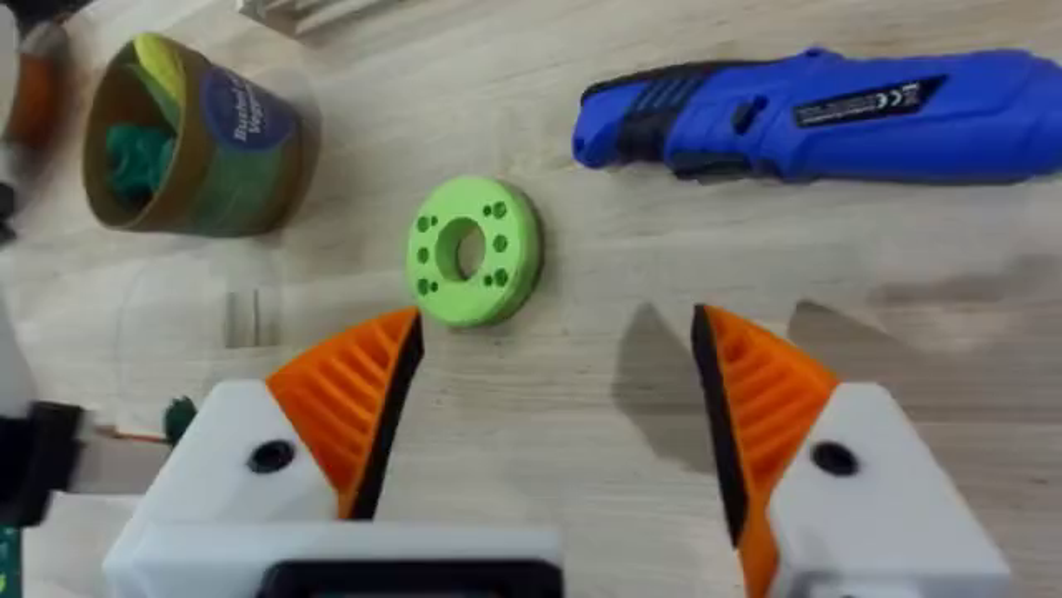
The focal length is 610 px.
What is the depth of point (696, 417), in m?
0.295
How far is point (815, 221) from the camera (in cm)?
27.4
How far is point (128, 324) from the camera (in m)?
0.590
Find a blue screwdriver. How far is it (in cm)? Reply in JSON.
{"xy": [830, 108], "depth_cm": 23.4}
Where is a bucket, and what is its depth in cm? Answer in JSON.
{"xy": [189, 142], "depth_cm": 38.5}
